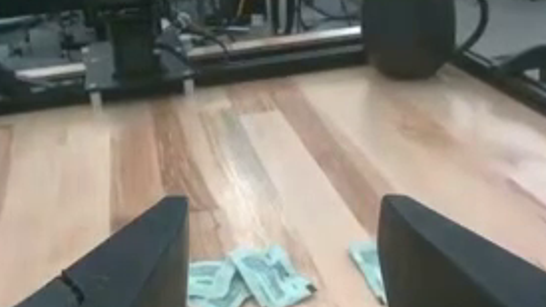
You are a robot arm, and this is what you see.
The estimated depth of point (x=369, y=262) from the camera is 0.43 m.
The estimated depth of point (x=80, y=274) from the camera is 0.08 m.
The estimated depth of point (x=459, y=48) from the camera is 0.77 m.
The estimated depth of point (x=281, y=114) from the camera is 0.67 m.
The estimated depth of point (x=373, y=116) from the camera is 0.65 m.
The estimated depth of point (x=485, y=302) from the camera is 0.07 m.
